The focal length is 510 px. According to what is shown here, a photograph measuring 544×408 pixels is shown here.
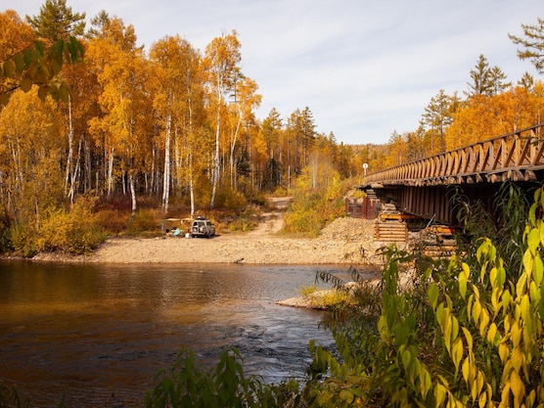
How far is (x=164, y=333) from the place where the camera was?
14.3 m

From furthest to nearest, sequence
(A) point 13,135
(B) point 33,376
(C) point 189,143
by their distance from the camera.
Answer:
(C) point 189,143, (A) point 13,135, (B) point 33,376

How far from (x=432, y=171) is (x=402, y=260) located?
623 inches

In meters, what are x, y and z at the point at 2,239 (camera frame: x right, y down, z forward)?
(-16.10, 2.11, 30.92)

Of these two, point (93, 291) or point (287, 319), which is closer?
point (287, 319)

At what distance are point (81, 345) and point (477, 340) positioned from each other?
1159cm

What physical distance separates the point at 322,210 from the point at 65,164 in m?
21.2

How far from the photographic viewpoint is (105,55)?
3818 cm

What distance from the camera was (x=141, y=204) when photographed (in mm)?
41711

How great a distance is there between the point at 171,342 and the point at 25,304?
738 centimetres

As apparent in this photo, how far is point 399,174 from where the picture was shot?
2810cm

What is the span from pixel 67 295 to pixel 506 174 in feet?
51.9

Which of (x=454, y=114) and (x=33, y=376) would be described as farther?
(x=454, y=114)

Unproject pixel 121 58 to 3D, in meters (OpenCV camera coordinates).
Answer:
(-10.44, -10.14, 35.83)

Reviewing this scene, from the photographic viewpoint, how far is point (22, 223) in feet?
101

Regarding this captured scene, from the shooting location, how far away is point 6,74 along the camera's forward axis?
8.60ft

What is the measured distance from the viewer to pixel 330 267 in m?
27.7

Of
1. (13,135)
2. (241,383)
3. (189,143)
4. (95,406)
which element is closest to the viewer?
(241,383)

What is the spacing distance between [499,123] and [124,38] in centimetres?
3327

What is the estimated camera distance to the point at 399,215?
107 ft

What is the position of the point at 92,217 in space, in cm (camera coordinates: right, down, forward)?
(-1134, 87, 3260)

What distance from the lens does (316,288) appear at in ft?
63.6

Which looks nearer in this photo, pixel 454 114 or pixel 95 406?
pixel 95 406
